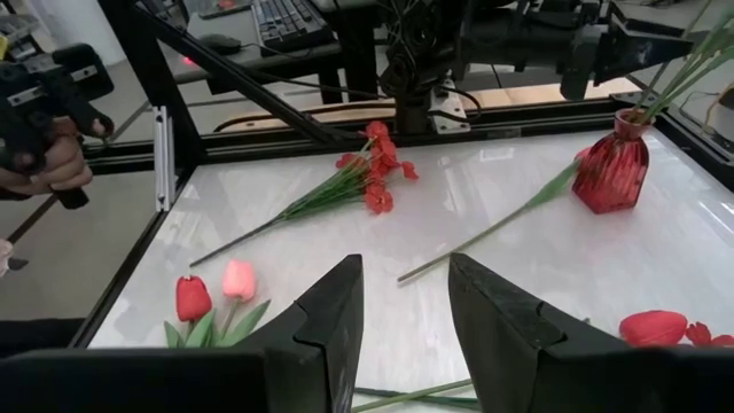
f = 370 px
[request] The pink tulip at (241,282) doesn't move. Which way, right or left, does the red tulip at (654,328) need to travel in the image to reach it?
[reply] left
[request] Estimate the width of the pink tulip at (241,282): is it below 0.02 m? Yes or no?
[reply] No
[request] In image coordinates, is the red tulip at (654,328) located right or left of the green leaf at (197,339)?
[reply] right
